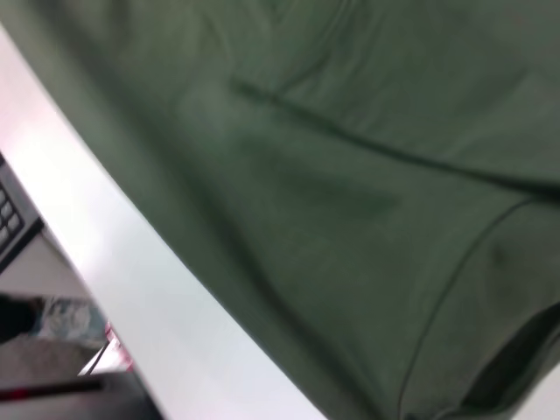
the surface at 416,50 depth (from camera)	0.263 m
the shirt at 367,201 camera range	0.248 m
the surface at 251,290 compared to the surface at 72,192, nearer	the surface at 251,290
